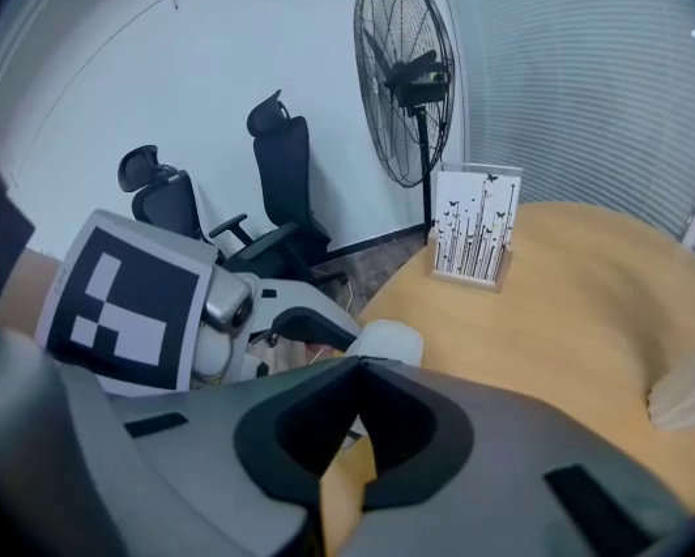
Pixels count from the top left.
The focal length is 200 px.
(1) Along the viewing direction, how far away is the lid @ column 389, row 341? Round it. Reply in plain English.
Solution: 13 centimeters, roughly.
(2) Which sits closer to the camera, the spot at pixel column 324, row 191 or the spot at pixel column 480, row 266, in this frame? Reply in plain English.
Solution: The spot at pixel column 480, row 266 is closest.
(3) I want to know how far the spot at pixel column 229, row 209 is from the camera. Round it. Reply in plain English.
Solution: Depth: 115 centimeters.
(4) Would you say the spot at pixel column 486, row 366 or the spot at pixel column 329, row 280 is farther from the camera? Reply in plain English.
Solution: It would be the spot at pixel column 329, row 280.
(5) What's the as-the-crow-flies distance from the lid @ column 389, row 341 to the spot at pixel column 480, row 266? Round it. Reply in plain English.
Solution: Estimated: 17 centimeters.
